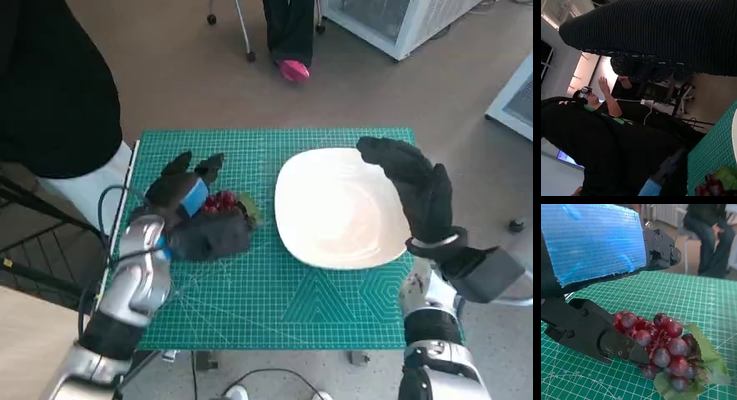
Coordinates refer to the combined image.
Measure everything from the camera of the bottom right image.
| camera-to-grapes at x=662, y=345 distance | 6.6 inches. |
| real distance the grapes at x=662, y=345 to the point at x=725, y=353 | 4.0 inches. |
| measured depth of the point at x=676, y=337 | 6.8 inches. |
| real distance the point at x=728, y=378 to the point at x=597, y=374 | 5.8 inches. |
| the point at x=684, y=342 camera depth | 6.4 inches. |
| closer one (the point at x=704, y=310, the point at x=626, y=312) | The point at x=626, y=312. |
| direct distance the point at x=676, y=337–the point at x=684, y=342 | 0.5 inches. |
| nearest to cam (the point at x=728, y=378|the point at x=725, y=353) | The point at x=728, y=378. |
